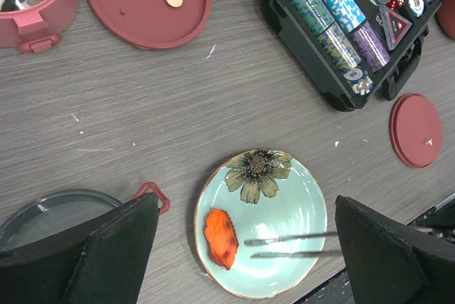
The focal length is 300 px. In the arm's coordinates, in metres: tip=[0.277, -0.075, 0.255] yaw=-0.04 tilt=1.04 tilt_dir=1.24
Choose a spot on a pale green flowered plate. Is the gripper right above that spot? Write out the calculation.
Pale green flowered plate: pixel (270, 199)
Spot straight below the gripper: (162, 196)
Offset right in the image ≈ 0.145 m
Offset up in the image ≈ -0.004 m
Image right, in the arm's axes = (cos(yaw), sin(yaw)) = (cos(-0.04), sin(-0.04)) = (0.999, -0.040)
Image up, in the arm's axes = (-sin(yaw), cos(yaw)) = (0.040, 0.999)
Move = offset right × image right + offset up × image up = 0.145 × (0.999, -0.040) + (-0.004) × (0.040, 0.999) = (0.145, -0.010) m
New position = tip + move = (0.277, -0.075) + (0.145, -0.010) = (0.422, -0.085) m
Distance to move = √(0.145² + (-0.010)²) = 0.145 m
Lined up (within 0.02 m)? 0.145 ≥ 0.02, so no
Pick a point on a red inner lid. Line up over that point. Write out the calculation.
Red inner lid: pixel (157, 26)
Spot straight below the gripper: (162, 196)
Offset right in the image ≈ -0.015 m
Offset up in the image ≈ 0.208 m
Image right, in the arm's axes = (cos(yaw), sin(yaw)) = (cos(-0.04), sin(-0.04)) = (0.999, -0.040)
Image up, in the arm's axes = (-sin(yaw), cos(yaw)) = (0.040, 0.999)
Move = offset right × image right + offset up × image up = -0.015 × (0.999, -0.040) + 0.208 × (0.040, 0.999) = (-0.007, 0.208) m
New position = tip + move = (0.277, -0.075) + (-0.007, 0.208) = (0.270, 0.133) m
Distance to move = √((-0.007)² + 0.208²) = 0.208 m
Lined up before moving (within 0.02 m)? 0.208 ≥ 0.02, so no
